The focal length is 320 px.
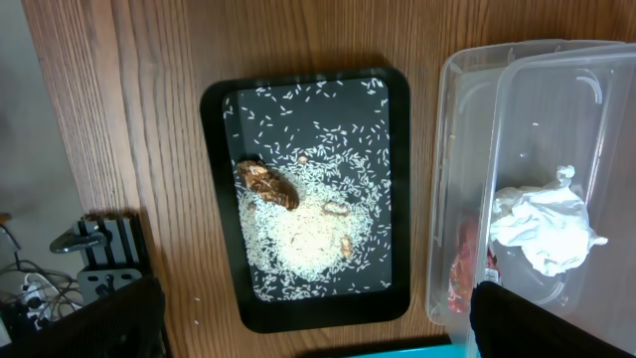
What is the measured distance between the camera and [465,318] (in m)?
0.362

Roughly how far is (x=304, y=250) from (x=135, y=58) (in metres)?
0.260

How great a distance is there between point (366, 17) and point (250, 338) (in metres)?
0.394

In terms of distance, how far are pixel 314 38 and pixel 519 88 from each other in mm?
211

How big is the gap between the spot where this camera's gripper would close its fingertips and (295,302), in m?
0.320

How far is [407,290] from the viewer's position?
1.286 ft

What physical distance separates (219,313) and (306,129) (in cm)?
25.3

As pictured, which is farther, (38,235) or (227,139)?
(38,235)

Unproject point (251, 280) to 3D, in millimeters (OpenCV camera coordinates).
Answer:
(-81, 119, 383)

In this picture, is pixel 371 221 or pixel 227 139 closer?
pixel 227 139

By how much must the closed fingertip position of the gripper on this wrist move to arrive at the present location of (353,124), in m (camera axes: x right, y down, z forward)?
(0.035, -0.090, 0.234)

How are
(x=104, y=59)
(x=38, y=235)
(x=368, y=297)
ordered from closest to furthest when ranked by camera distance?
1. (x=104, y=59)
2. (x=368, y=297)
3. (x=38, y=235)

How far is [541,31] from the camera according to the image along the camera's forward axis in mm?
313

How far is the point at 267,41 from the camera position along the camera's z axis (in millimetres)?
304

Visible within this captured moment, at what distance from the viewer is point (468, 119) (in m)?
0.326

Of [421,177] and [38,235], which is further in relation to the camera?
[38,235]

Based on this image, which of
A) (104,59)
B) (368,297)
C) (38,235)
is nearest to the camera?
(104,59)

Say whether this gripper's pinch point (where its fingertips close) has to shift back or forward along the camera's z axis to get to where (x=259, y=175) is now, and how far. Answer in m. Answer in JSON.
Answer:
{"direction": "forward", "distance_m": 0.233}

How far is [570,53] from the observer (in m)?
0.268

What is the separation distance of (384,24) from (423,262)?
0.872ft

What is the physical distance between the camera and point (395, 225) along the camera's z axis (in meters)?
0.366

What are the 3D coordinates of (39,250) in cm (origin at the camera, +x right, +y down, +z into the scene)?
(-83.3, 20.7, 94.8)

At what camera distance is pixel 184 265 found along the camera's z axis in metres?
0.374

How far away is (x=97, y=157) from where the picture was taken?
0.331 m

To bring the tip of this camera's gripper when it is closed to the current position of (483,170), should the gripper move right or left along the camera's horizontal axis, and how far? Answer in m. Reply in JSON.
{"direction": "right", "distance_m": 0.149}

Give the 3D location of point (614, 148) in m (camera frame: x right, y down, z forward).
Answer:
(0.318, -0.034, 0.345)

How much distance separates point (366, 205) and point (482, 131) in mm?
137
